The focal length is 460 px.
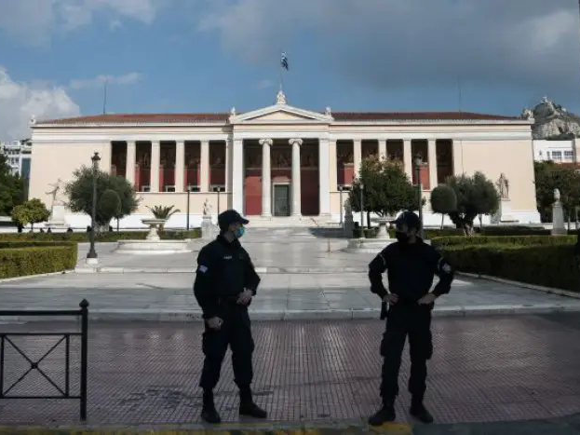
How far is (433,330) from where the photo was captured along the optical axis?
801cm

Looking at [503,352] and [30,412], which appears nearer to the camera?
[30,412]

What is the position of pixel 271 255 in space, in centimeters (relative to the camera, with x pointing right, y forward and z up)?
(-108, 2657, -220)

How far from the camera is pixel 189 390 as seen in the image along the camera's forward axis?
4811mm

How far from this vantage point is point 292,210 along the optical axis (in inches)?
2238

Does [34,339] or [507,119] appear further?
[507,119]

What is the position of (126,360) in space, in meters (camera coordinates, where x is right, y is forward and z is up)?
(-2.20, 6.17, -1.91)

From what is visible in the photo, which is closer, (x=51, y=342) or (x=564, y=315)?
(x=51, y=342)

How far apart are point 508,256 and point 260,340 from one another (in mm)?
10522

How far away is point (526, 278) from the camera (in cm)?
1368

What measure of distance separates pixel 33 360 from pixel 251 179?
55195 millimetres

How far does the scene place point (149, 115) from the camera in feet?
220

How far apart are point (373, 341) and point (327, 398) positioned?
2.85 meters

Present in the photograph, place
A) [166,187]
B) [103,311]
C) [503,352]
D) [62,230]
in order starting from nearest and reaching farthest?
[503,352] → [103,311] → [62,230] → [166,187]

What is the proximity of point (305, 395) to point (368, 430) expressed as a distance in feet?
3.76

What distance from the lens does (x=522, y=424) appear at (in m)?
3.74

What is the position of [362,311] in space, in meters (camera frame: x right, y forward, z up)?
(1.47, 9.31, -1.90)

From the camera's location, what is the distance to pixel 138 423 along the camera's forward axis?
382 centimetres

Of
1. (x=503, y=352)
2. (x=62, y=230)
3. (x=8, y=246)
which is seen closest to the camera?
(x=503, y=352)

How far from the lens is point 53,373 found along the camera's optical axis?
214 inches

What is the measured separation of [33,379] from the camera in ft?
17.0

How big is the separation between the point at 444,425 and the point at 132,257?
2385cm

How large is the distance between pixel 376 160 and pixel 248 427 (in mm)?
44975
